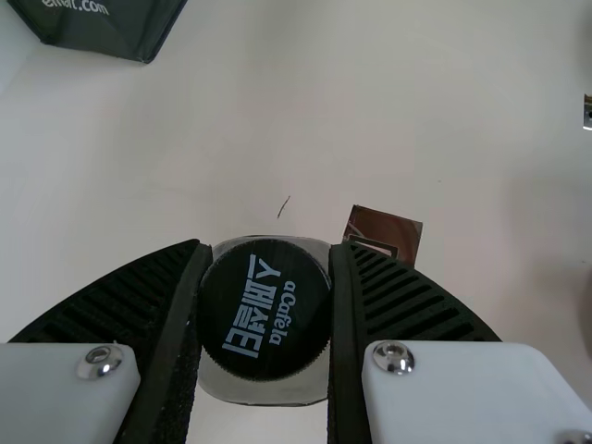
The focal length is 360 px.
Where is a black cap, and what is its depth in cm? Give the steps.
Pixel: (264, 300)
Edges: (264, 239), (264, 379)
Apparent size = 379 - 239 = 140 px
Actual size ≈ 3.8 cm
Depth = focal length * actual size / apparent size = 360 * 3.8 / 140 = 9.8 cm
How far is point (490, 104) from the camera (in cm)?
33.5
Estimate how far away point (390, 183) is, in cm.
31.0
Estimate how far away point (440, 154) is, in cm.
31.8
